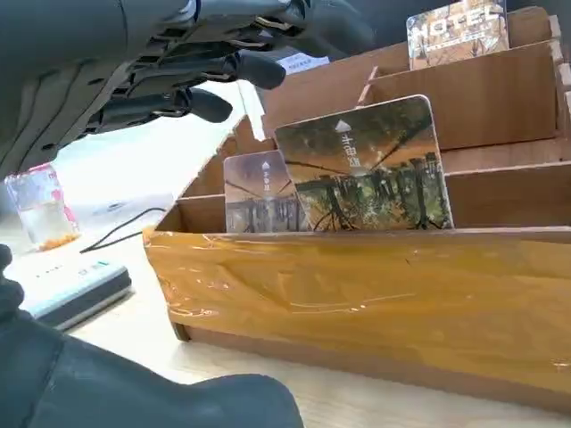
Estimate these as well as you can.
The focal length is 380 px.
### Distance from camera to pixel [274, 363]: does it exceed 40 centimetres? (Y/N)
N

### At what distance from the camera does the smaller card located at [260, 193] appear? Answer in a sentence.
The distance between the lens and the smaller card located at [260, 193] is 19.1 centimetres.

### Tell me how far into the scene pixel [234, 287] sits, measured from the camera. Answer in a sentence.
Along the camera's viewing axis, pixel [234, 287] is 18.2 centimetres out.

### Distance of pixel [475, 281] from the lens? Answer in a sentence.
Judging by eye, pixel [475, 281] is 12.5 centimetres from the camera.

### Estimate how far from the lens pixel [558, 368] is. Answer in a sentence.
Looking through the camera, pixel [558, 368] is about 12.3 centimetres away.

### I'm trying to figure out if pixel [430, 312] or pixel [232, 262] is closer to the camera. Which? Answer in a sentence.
Weighing pixel [430, 312] against pixel [232, 262] for camera distance, the nearer is pixel [430, 312].

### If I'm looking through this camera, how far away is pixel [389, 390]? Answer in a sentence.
Looking through the camera, pixel [389, 390] is about 15.6 centimetres away.

